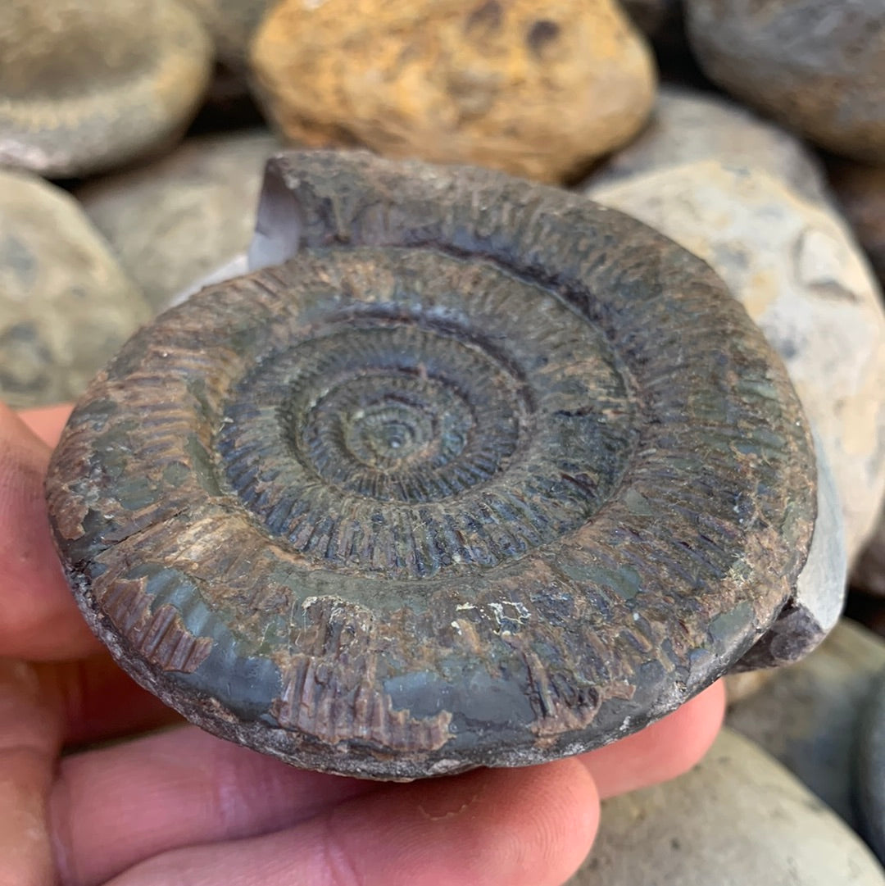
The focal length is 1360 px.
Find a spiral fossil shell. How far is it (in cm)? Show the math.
Position in the image: (436, 481)
Endpoints: (53, 524), (808, 438)
Apparent size = √((808 − 53)² + (524 − 438)²) = 760 px
Physical size ≈ 8.4 cm
Distance from the camera = focal length × physical size ÷ apparent size = 1360 × 8.4 ÷ 760 = 15.0 cm
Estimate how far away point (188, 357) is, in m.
0.159
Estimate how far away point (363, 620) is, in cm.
13.9
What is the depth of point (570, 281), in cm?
17.0
